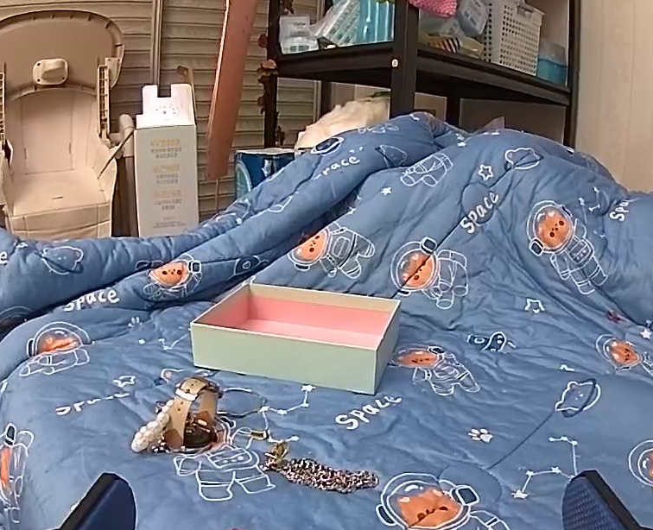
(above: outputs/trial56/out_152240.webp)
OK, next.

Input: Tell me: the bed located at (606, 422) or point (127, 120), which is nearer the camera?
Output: the bed located at (606, 422)
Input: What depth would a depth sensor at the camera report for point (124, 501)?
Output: roughly 10.0 cm
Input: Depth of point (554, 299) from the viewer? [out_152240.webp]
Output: roughly 66.0 cm
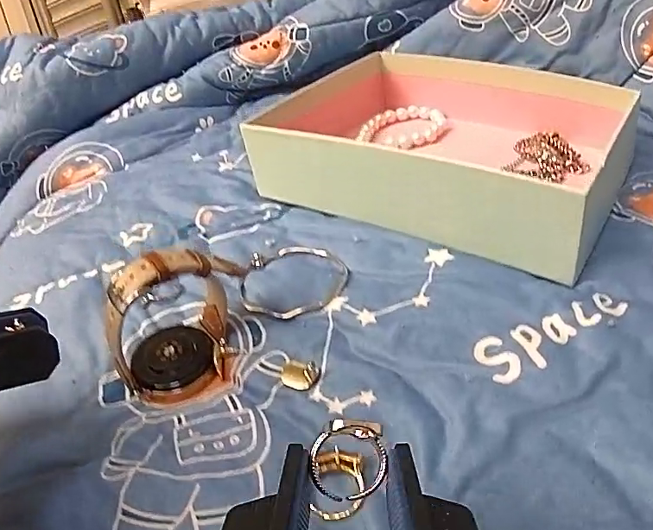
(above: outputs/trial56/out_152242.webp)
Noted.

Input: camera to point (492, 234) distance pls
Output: roughly 23.2 cm
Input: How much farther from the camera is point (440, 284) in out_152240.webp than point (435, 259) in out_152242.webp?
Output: 43.6 cm
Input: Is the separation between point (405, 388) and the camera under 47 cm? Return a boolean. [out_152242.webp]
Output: true
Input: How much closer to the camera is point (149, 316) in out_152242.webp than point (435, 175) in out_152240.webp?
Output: 46.3 cm
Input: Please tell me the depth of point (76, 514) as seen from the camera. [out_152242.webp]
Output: roughly 16.3 cm
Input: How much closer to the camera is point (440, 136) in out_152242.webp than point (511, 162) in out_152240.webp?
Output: 35.0 cm
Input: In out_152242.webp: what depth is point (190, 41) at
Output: roughly 43.8 cm
